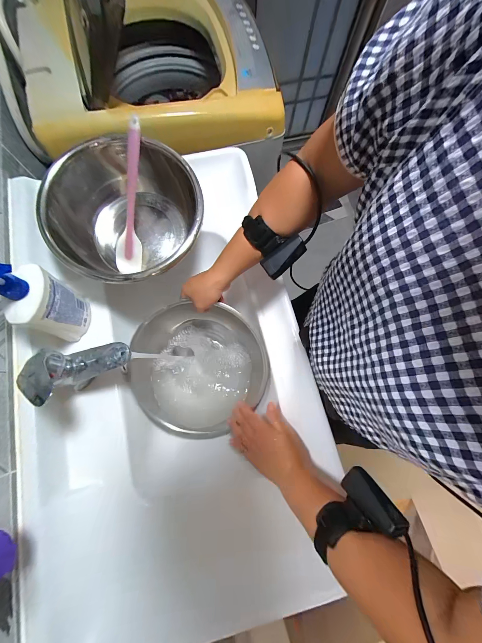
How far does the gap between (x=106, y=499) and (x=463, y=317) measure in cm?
52.3

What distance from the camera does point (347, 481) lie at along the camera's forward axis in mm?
313

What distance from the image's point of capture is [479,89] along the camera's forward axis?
141 millimetres

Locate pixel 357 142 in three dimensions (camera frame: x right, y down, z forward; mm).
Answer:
(110, -169, 230)

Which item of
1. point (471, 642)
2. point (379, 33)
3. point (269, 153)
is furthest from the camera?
point (269, 153)

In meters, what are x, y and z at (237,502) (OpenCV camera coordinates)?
(-0.007, 0.322, 0.434)

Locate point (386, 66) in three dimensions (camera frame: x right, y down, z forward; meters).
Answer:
(0.110, -0.192, 0.184)

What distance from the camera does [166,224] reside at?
21.09 inches

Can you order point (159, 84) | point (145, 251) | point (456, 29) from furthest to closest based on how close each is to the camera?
point (159, 84) → point (145, 251) → point (456, 29)

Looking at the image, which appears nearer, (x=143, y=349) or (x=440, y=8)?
(x=440, y=8)

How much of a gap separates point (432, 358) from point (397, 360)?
0.02 m

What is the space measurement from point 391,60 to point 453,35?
4.3 cm

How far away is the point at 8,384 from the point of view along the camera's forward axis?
1.213 ft

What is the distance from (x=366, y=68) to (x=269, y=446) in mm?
478

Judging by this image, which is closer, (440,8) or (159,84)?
(440,8)

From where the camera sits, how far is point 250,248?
38.4cm

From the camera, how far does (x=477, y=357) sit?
0.14 meters

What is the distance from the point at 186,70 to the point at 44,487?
1.16m

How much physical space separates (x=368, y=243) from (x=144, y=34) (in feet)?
3.34

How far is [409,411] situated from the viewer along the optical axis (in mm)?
175

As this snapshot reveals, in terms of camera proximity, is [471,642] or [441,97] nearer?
[441,97]

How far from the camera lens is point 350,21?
39.21 inches

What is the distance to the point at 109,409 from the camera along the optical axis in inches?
18.21
